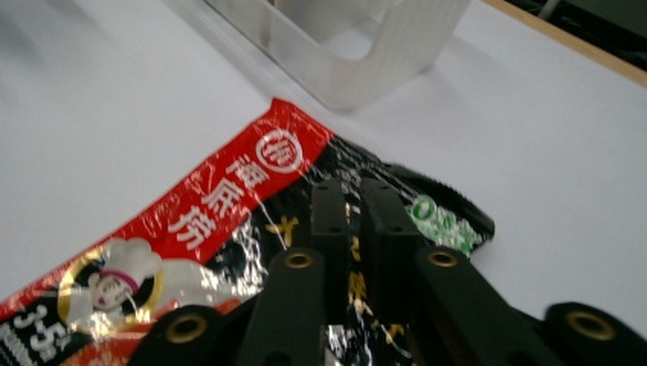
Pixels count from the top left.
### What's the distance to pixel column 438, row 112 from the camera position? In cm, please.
Roughly 26.5 cm from the viewpoint.

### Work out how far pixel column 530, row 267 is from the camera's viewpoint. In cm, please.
19.9 cm or so.

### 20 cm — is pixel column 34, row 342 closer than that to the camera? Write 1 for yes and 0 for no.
1

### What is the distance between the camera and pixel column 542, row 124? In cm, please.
I'd say 27.0 cm.

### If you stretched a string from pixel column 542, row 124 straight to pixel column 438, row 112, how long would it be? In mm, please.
Roughly 88 mm.

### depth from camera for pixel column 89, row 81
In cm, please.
It's 24.3 cm away.

